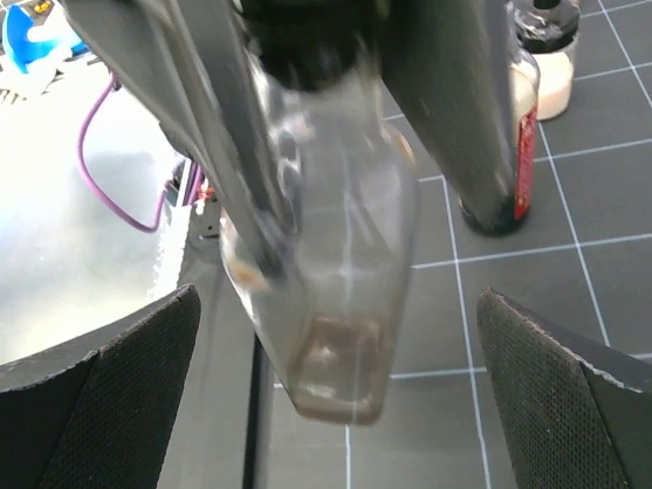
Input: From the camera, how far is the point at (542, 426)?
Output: 9.9 centimeters
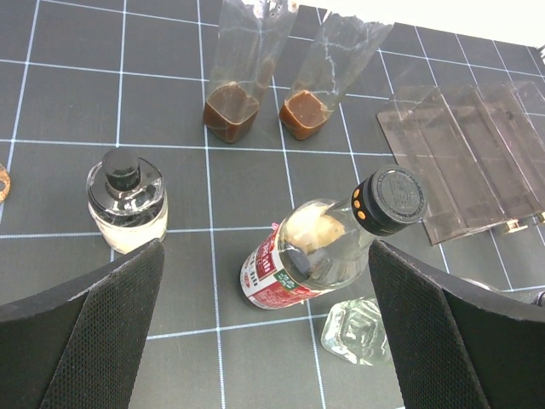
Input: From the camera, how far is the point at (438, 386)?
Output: 9.0 centimeters
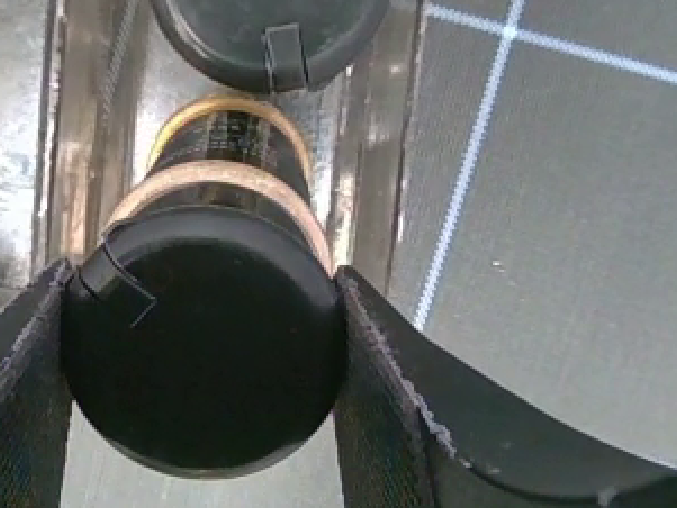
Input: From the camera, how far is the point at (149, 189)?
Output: 14.1 centimeters
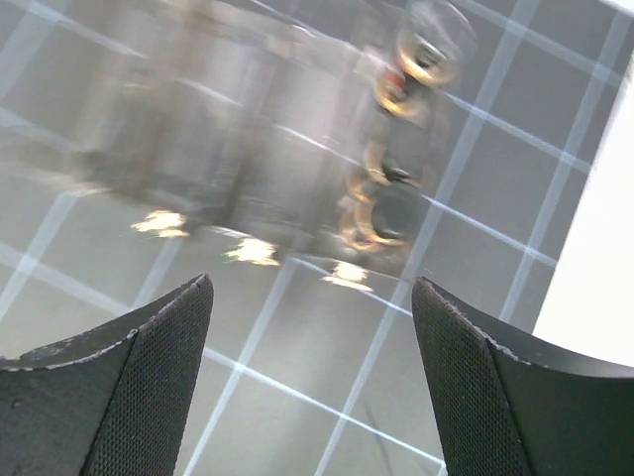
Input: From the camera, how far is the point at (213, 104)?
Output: 37.3 centimeters
